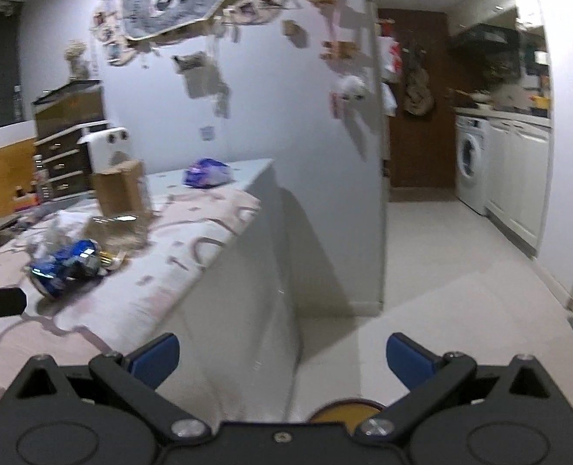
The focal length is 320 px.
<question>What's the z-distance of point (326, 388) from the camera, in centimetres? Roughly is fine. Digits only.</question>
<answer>109</answer>
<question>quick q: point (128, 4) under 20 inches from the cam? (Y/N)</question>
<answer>N</answer>
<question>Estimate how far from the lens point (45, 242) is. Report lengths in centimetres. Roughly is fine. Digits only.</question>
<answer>45</answer>
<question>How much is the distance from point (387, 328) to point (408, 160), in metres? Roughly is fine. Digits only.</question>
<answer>2.32</answer>
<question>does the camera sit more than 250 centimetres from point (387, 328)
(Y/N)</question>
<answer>N</answer>
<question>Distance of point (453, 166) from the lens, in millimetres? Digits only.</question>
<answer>3090</answer>
